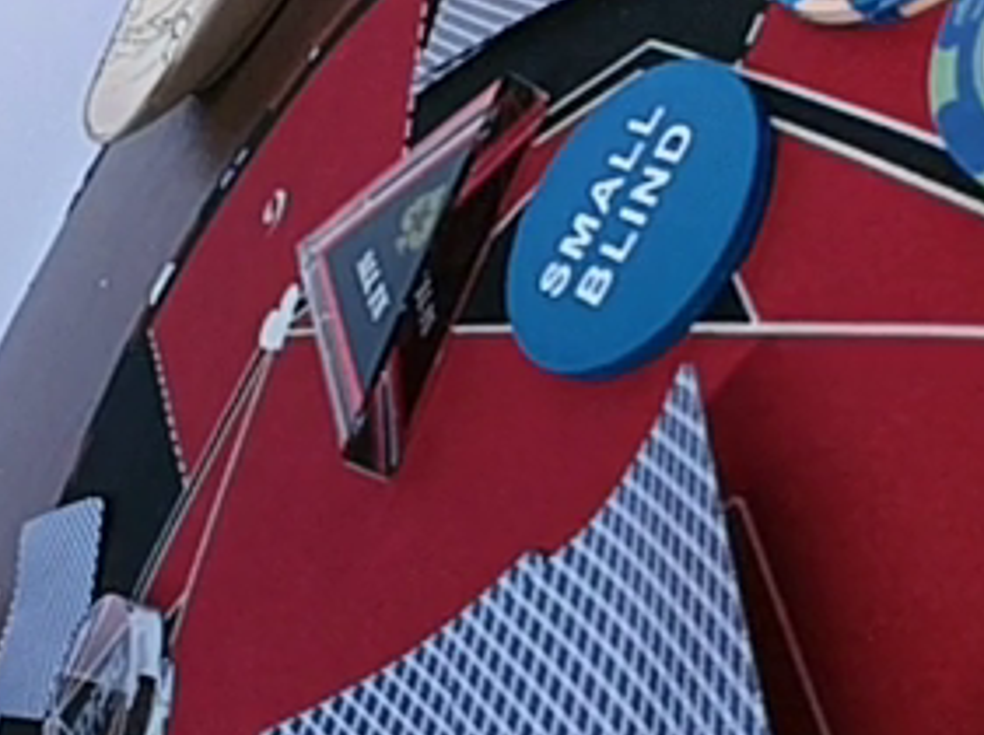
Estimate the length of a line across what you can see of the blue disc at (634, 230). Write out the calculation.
Real size ≈ 4.7 cm
Endpoints: (543, 368), (737, 77)
Size in pixels = sqrt((737 - 543)^2 + (368 - 77)^2) = 350 px
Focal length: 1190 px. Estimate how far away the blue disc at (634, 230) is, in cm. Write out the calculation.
Depth = focal length * real size / size in pixels = 1190 * 4.7 / 350 = 16.0 cm
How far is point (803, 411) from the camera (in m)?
0.126
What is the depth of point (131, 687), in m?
0.237
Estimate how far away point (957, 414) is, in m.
0.110
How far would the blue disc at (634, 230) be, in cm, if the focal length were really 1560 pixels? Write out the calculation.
Depth = focal length * real size / size in pixels = 1560 * 4.7 / 350 = 20.9 cm
